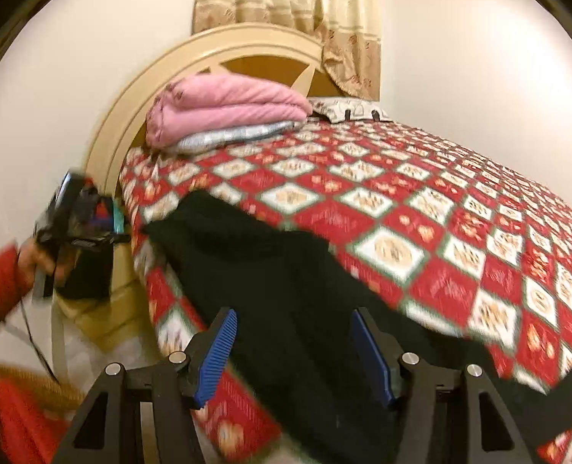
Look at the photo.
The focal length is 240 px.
The depth of the spot at (174, 309) is 9.9 inches.
The spot at (174, 324) appears at a camera distance of 9.3 inches.
The range from the camera to the spot at (154, 145) is 26.3 inches.
In camera coordinates, the spot at (409, 412) has a depth of 1.7 inches.
